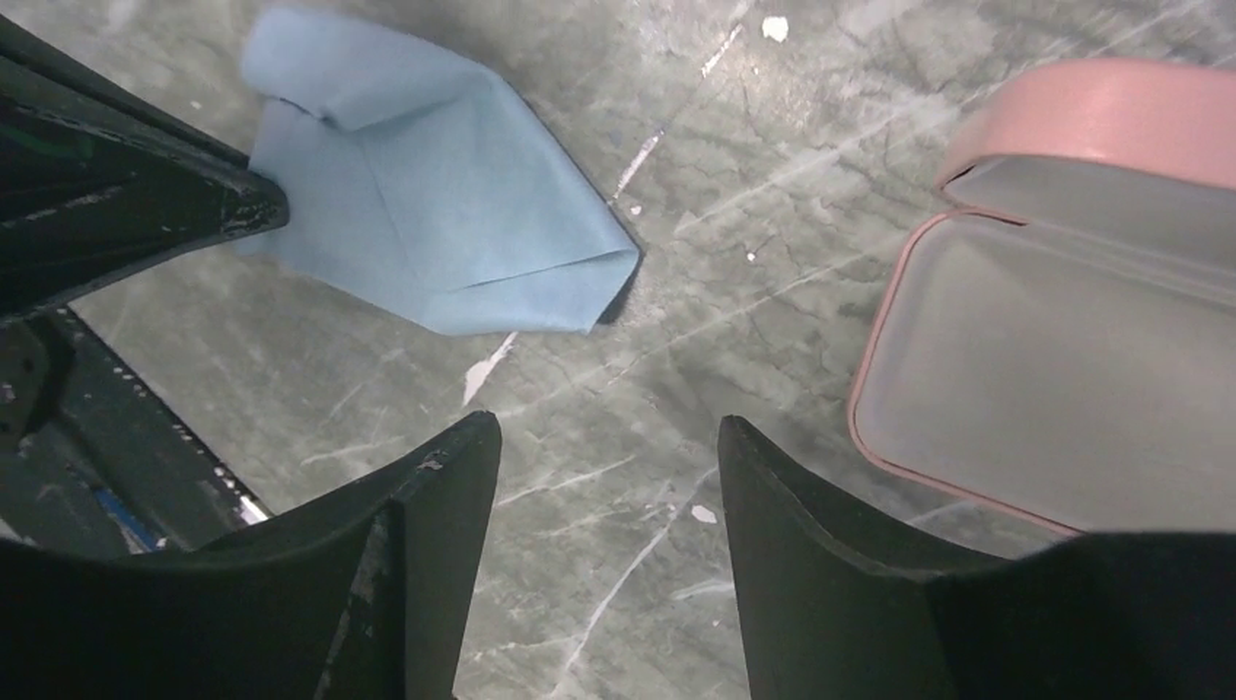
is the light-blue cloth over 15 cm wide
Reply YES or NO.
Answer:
NO.
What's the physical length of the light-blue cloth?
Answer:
12.8 cm.
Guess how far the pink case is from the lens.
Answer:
16.5 cm.
